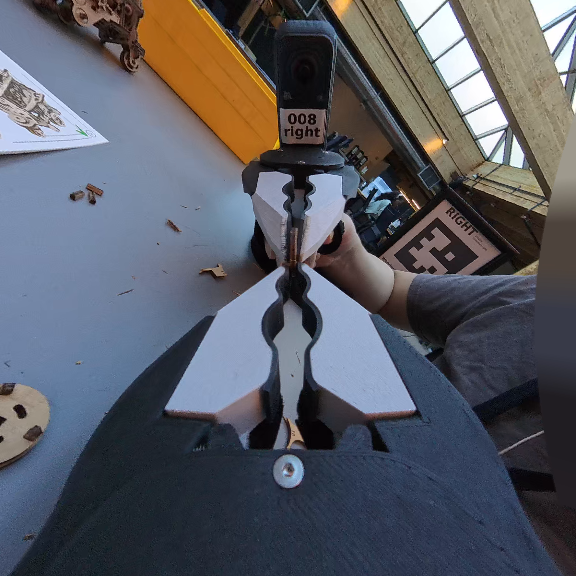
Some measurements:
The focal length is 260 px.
further back: pixel (180,173) or the slotted wooden disc seen at (8,422):
pixel (180,173)
depth at the table seen at (120,247):
16.5 centimetres
farthest of pixel (207,90) and pixel (477,20):
pixel (477,20)
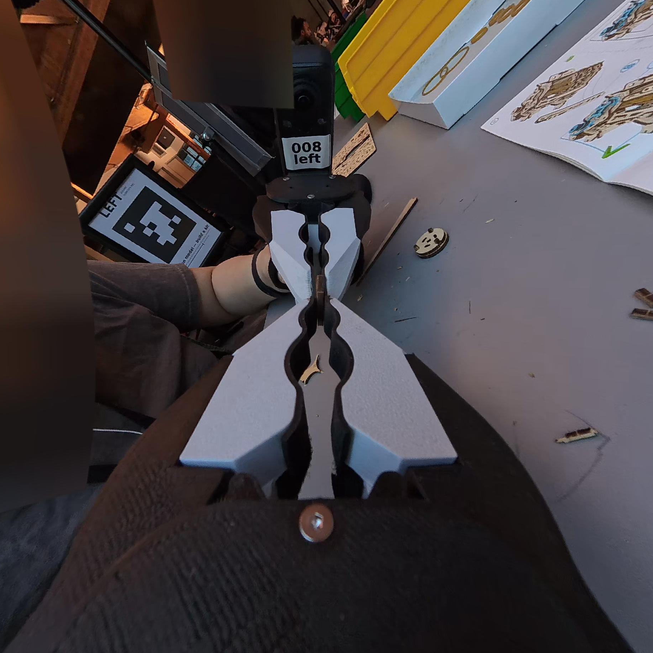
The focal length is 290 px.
further back: the yellow bin seen at (405,48) or pixel (385,586):
the yellow bin seen at (405,48)
depth at the wooden strip seen at (389,236):
27.7 centimetres
farthest of the instruction booklet seen at (608,93) and pixel (432,83):
pixel (432,83)
